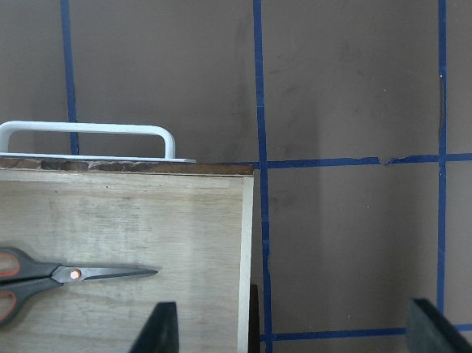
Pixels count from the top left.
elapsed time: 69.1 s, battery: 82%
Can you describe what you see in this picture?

Scissors with dark and orange-red handles lie on a light wooden panel beside a white bar, over a dark grey surface marked with blue lines.

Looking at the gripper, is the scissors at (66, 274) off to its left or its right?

left

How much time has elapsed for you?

69.1 s

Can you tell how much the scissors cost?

No, I can't tell the price of the scissors from the photo.

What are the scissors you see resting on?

The scissors are on a light wooden panel.

